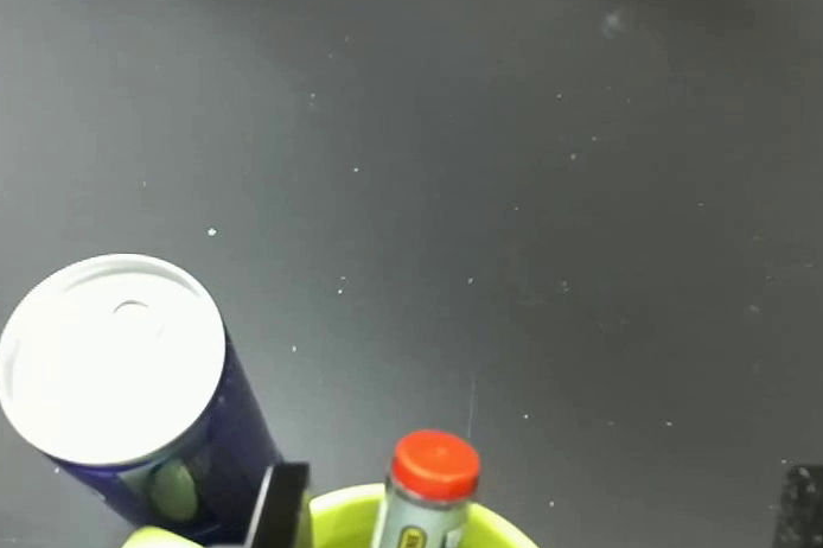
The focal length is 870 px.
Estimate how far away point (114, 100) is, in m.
0.352
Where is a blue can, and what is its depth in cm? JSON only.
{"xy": [127, 397], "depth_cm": 19.0}
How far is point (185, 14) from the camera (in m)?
0.369
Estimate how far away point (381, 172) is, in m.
0.336
